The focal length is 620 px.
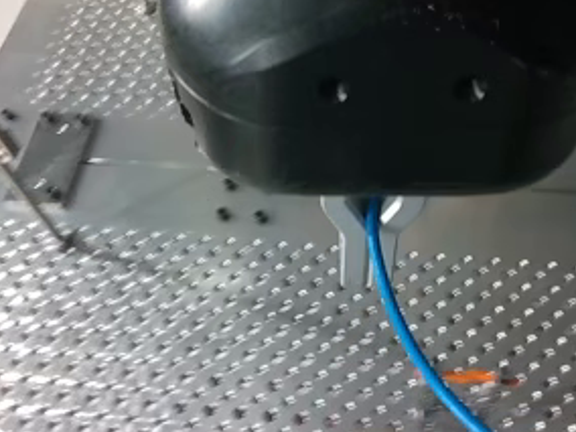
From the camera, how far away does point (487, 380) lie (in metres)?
0.396

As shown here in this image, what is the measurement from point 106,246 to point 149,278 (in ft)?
0.156

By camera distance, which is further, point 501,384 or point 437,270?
point 437,270

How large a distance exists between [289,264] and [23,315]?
195mm

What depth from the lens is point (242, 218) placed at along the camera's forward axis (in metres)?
0.489

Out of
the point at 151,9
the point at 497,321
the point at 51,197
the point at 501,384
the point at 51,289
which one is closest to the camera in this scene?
the point at 501,384

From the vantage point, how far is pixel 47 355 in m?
0.436

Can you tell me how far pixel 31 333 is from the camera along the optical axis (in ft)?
1.468

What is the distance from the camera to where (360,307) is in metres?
0.437

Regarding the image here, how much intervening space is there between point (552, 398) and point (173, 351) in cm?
25.4

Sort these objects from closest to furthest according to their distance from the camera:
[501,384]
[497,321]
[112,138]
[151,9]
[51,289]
[501,384] < [497,321] < [51,289] < [112,138] < [151,9]

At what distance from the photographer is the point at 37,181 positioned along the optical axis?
51.9cm

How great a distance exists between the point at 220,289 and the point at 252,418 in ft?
0.327

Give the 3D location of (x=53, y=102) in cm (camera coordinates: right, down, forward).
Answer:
(-21.3, -10.3, 57.7)

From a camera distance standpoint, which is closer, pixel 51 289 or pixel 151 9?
pixel 51 289

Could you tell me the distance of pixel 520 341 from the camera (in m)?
0.412

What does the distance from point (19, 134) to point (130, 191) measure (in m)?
0.126

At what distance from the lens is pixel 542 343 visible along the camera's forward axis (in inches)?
16.15

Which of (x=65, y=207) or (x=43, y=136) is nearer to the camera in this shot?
(x=65, y=207)

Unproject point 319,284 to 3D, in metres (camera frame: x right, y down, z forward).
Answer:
(0.023, 0.051, 0.450)

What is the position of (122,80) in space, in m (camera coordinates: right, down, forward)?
(-0.154, -0.127, 0.588)

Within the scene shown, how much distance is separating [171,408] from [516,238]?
27.7 centimetres

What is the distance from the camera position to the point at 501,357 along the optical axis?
16.04 inches
